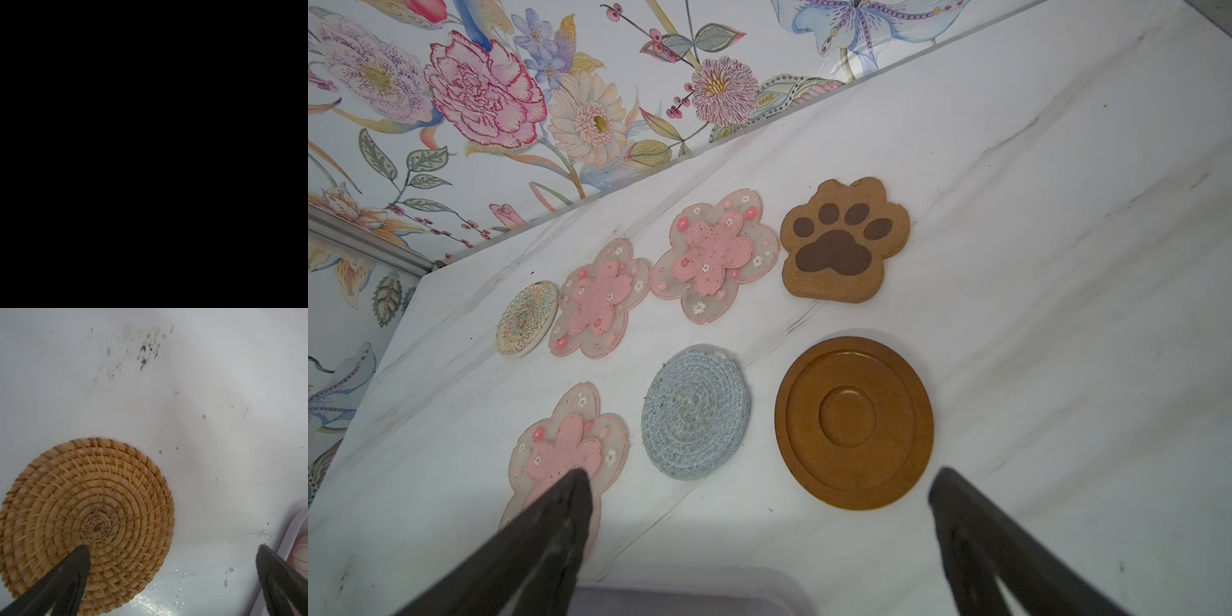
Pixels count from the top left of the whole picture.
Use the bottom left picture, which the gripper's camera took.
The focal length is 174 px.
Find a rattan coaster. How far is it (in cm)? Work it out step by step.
Position in the image: (85, 519)
Endpoints: (3, 501), (169, 548)
Span in the image = √((169 − 3)² + (548 − 501)²) = 173 px
Real span ≈ 10.8 cm
Distance from the camera = focal length × real span ÷ span in the image = 174 × 10.8 ÷ 173 = 10.9 cm
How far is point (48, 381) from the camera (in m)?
0.112
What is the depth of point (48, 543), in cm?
10.5
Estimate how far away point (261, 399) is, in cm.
17.3
